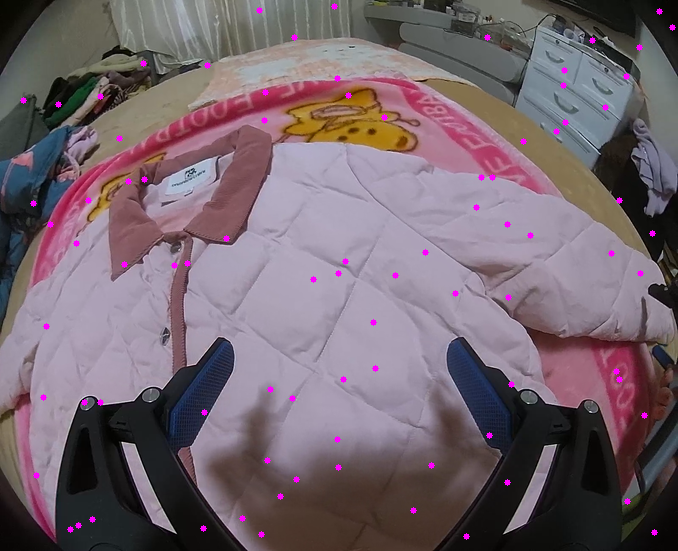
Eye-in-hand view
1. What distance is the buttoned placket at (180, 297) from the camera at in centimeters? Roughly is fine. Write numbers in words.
nineteen centimetres
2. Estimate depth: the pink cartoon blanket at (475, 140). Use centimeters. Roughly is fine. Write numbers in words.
thirty-three centimetres
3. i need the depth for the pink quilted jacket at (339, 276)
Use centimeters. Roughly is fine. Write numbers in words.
nineteen centimetres
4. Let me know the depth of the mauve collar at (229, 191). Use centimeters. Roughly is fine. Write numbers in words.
twenty-four centimetres
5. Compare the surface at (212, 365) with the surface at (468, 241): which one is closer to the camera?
the surface at (212, 365)
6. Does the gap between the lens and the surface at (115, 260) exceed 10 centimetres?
yes
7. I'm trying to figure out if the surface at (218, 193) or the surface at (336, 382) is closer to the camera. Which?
the surface at (336, 382)
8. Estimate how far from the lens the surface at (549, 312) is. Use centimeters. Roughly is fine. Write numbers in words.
fifteen centimetres
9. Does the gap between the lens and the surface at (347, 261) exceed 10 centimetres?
yes
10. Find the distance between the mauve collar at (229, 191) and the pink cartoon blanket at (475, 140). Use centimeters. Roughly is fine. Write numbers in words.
thirty-five centimetres
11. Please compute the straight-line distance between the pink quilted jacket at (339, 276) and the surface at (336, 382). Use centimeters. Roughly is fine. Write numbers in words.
eight centimetres
